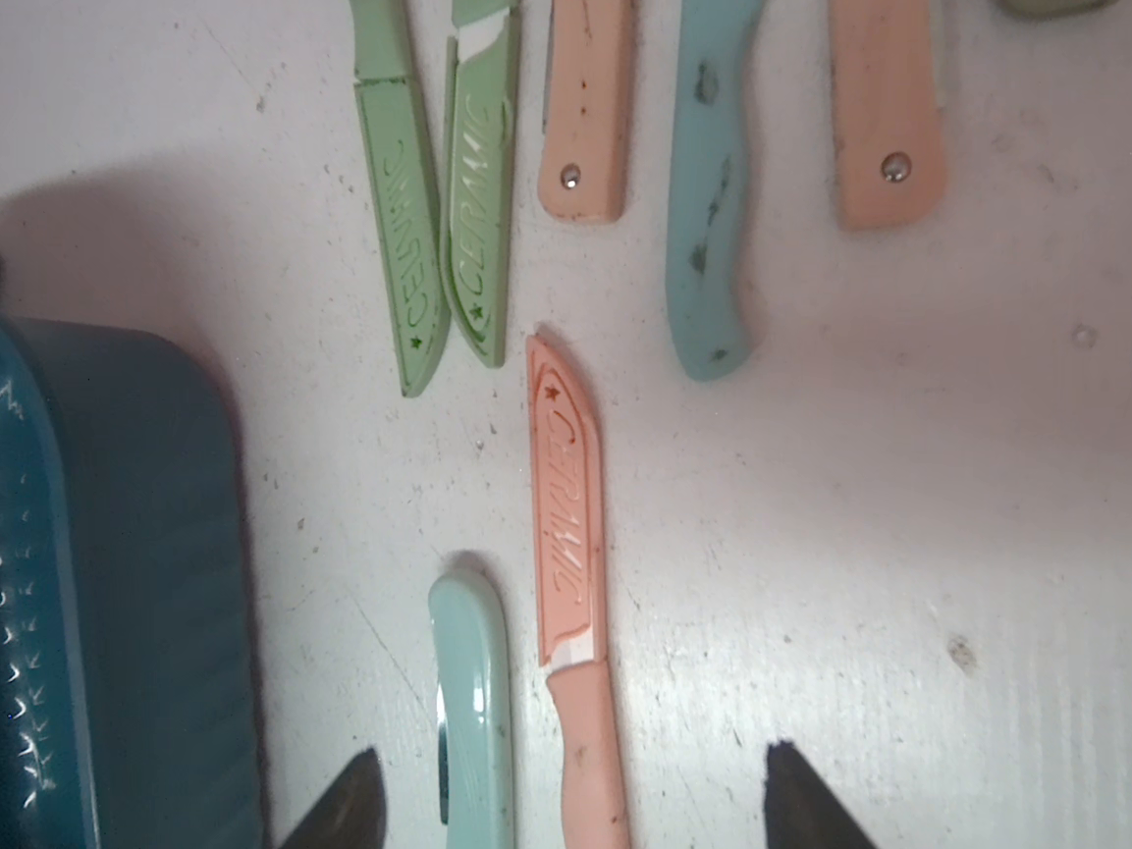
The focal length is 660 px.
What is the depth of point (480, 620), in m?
0.194
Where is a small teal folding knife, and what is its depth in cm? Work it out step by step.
Location: (476, 740)
Endpoints: (438, 739), (512, 735)
Size in pixels = sqrt((512 - 438)^2 + (739 - 735)^2) = 74 px
Actual size: about 2.4 cm
Distance = focal length * actual size / size in pixels = 660 * 2.4 / 74 = 21.4 cm
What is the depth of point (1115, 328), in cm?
14.1
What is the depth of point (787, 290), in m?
0.165
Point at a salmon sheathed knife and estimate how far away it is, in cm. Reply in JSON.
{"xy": [574, 536], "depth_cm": 18.5}
